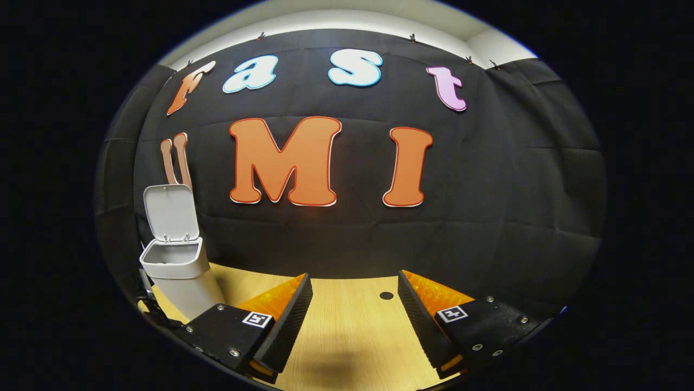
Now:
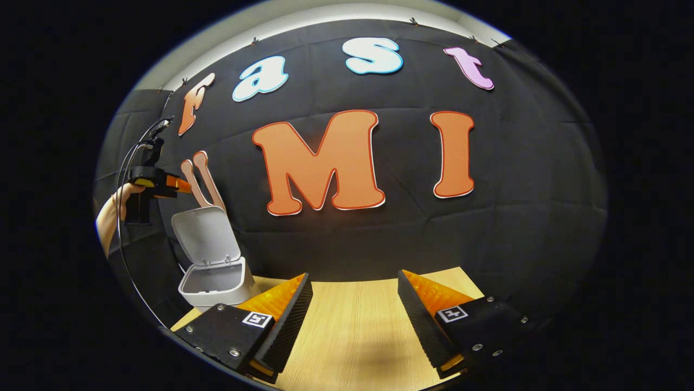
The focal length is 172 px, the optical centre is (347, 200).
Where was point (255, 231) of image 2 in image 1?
[215, 215]
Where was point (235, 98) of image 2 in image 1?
[225, 89]
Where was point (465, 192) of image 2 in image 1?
[414, 204]
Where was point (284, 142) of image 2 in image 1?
[256, 136]
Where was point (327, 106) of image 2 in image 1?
[301, 110]
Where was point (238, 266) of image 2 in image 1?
[195, 245]
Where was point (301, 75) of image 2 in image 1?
[287, 77]
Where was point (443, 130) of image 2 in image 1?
[400, 144]
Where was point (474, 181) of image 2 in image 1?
[424, 195]
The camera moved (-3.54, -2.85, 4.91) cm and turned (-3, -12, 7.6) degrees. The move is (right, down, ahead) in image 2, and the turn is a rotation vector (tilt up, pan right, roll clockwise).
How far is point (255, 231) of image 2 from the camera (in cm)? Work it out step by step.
Same point in image 1: (215, 215)
Lens distortion: too large to triangulate
Estimated depth ≈ 56.7 cm
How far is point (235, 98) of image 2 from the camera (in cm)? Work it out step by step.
Same point in image 1: (225, 89)
Lens distortion: too large to triangulate
Estimated depth ≈ 41.7 cm
